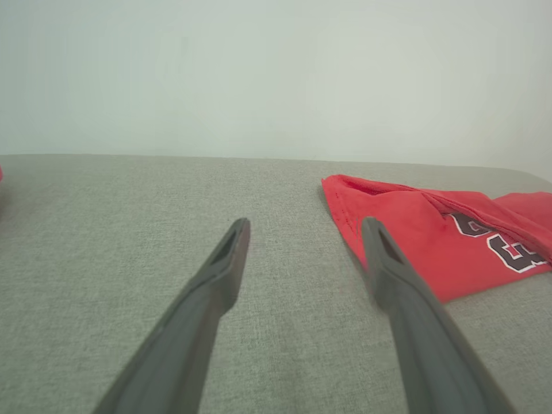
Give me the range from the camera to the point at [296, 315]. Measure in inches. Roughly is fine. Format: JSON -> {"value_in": 7}
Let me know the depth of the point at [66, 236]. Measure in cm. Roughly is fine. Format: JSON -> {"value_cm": 23}
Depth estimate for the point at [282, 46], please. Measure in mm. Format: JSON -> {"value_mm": 503}
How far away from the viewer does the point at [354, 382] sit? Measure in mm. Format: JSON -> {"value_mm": 154}
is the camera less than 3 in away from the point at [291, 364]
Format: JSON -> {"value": false}
